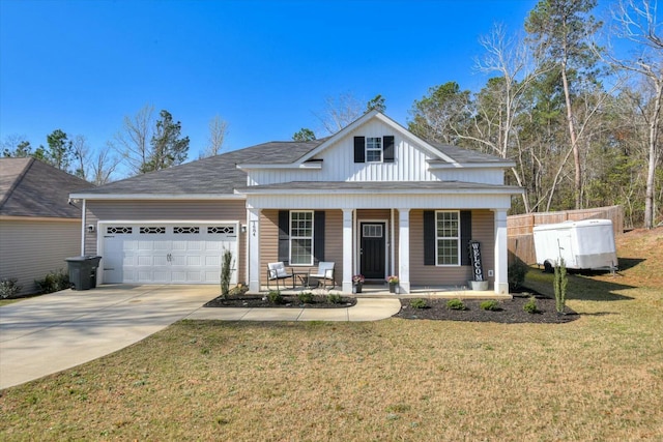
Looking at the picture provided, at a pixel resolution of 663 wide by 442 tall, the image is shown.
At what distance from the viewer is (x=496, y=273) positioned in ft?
33.2

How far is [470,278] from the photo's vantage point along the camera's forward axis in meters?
11.2

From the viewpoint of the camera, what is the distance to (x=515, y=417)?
3.69 metres

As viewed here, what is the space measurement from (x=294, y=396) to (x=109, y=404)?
2111 millimetres

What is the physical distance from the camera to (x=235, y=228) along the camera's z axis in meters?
12.2

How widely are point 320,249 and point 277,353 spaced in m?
5.92

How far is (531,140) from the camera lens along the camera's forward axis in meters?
29.1

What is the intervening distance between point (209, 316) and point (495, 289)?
7.84 meters

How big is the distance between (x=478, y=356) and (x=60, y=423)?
5.41 metres

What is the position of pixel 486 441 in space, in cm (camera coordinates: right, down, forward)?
(145, 206, 326)

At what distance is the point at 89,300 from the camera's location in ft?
32.0

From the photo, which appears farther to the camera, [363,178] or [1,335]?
[363,178]

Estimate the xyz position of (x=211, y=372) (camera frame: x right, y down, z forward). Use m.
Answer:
(-1.67, 2.11, 4.86)

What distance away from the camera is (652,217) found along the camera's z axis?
18797mm

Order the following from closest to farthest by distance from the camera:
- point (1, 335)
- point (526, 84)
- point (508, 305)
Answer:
1. point (1, 335)
2. point (508, 305)
3. point (526, 84)

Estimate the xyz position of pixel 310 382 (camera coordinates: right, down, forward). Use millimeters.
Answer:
(-276, 2097, 4527)

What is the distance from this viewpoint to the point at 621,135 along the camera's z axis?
1000 inches

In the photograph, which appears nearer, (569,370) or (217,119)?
(569,370)

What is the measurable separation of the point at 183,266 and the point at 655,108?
84.3 ft

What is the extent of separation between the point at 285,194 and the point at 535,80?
81.8ft

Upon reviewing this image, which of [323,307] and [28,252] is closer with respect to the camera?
[323,307]

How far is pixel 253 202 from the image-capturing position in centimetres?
1028

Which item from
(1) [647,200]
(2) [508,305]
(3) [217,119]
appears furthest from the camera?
(3) [217,119]
